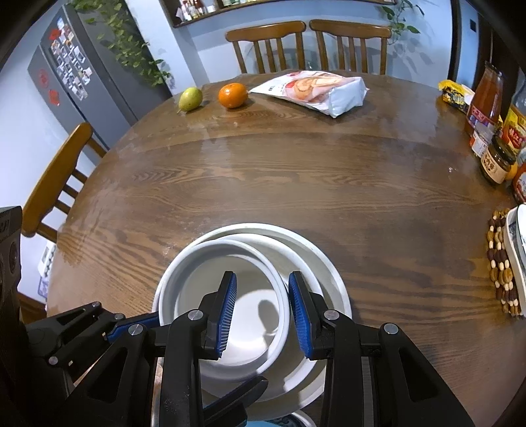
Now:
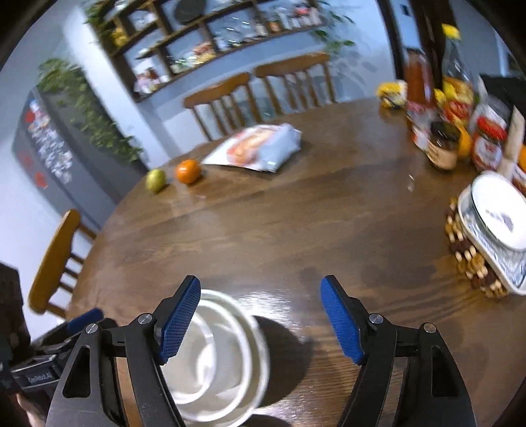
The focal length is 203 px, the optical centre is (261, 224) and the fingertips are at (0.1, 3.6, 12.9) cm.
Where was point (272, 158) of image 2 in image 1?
[338, 103]
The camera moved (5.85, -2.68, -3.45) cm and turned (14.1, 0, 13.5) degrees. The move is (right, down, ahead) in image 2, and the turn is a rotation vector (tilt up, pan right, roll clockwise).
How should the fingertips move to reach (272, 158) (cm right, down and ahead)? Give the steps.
In image 1: (338, 103)
Lens distortion: too large to triangulate
Depth by eye ~ 33.2 cm
Right of the camera ~ 1.9 cm
Down from the camera ~ -11.3 cm
Offset = (right, down, depth) - fingertips = (1.9, -11.3, 33.2) - (0.1, 3.6, 12.9) = (1.8, -14.9, 20.3) cm
If I closed now, would that point be between the fingertips? no
